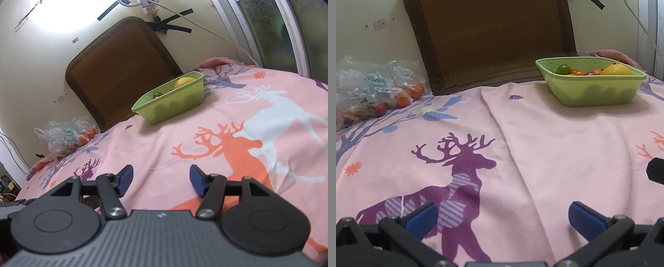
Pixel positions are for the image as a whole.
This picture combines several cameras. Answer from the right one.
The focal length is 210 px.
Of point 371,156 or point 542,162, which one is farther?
point 371,156

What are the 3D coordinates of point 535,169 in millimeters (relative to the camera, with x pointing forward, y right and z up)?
(196, 34, -34)

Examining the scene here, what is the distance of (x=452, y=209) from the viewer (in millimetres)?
167

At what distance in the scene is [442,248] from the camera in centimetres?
13.8

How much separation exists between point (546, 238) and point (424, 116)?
0.29 m

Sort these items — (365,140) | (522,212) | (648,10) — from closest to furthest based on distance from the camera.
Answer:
(522,212) → (365,140) → (648,10)

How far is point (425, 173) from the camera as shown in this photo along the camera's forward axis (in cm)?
21.6

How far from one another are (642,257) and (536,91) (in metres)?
0.35

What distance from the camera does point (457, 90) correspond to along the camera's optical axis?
0.45 m

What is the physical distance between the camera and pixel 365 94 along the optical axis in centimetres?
38.6

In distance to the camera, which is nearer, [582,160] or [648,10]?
[582,160]

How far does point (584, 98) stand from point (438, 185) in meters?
0.23

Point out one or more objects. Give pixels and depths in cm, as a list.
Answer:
- pink sheet (557, 145): 22.7 cm

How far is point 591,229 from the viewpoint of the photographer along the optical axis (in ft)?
0.33

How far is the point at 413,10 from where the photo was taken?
15.96 inches

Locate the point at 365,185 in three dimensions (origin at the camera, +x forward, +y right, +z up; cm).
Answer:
(20.8, -16.2, -5.8)

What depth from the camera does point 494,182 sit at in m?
0.19

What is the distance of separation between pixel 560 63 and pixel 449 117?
257 millimetres
